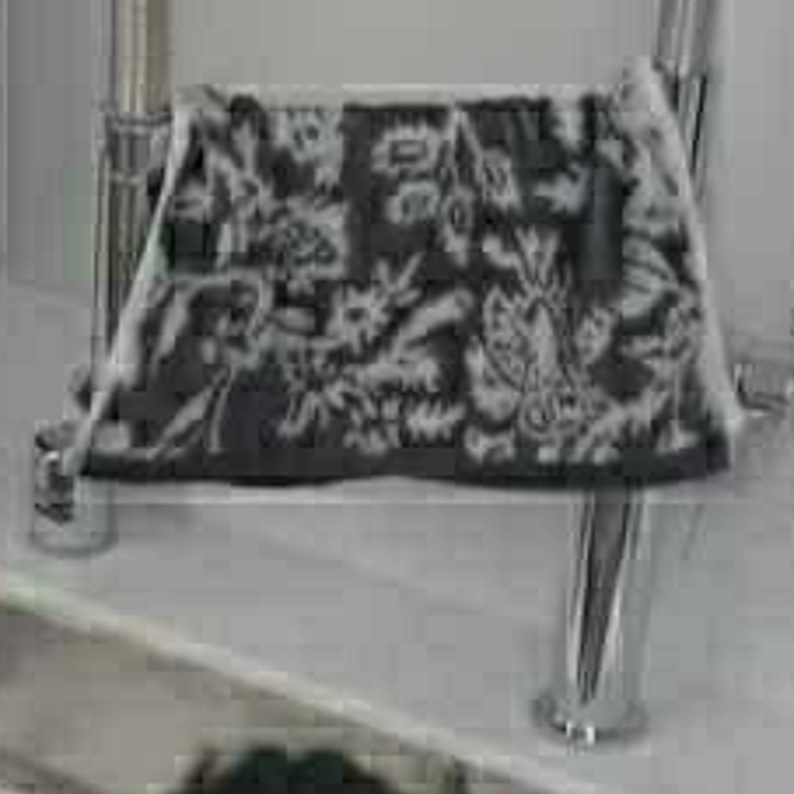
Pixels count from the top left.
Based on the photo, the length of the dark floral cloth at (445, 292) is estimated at 20.5 cm.
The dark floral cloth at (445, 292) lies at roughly 82.6 cm from the camera.
